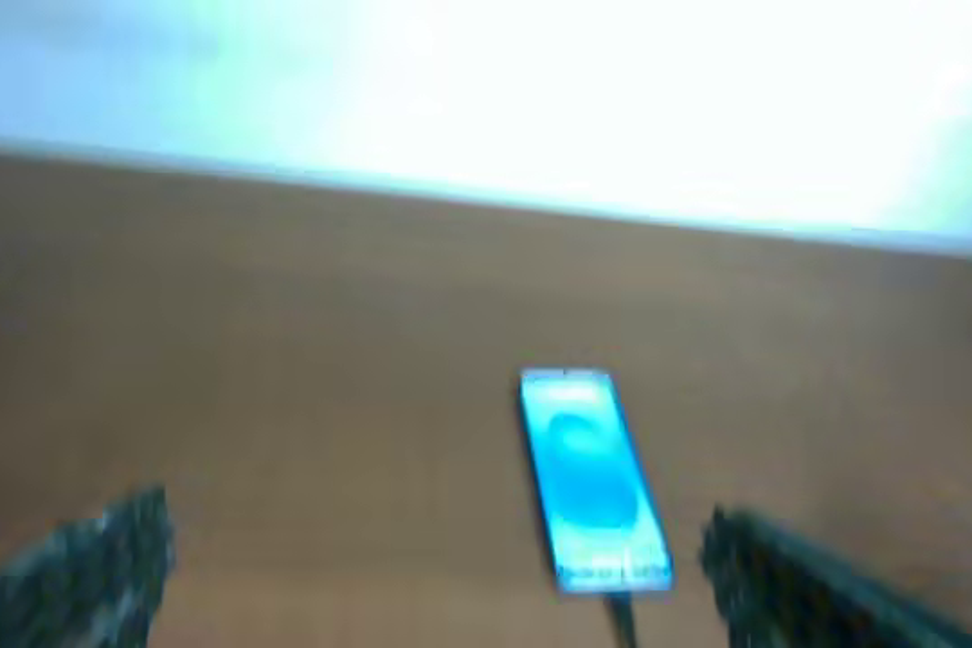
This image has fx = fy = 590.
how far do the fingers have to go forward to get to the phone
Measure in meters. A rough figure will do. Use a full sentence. Looking down the gripper's axis, the fingertips are behind the phone by 0.20 m.
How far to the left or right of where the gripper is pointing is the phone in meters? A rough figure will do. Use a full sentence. The arm's lateral step to align the jaws with the phone is 0.10 m right.
